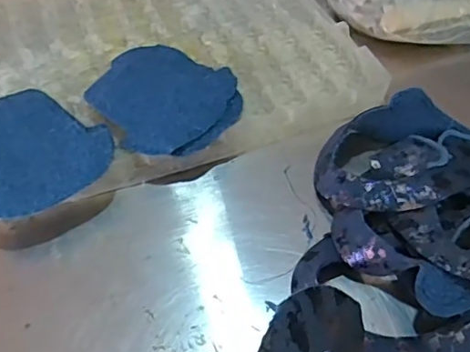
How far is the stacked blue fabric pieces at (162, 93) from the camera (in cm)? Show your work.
Edges: (84, 98), (242, 98)
True span ≈ 17.0 cm
Span in the image = 242 - 84 = 158 px
Focal length ≈ 530 px
Distance = focal length · true span / span in the image = 530 · 17.0 / 158 = 57.0 cm
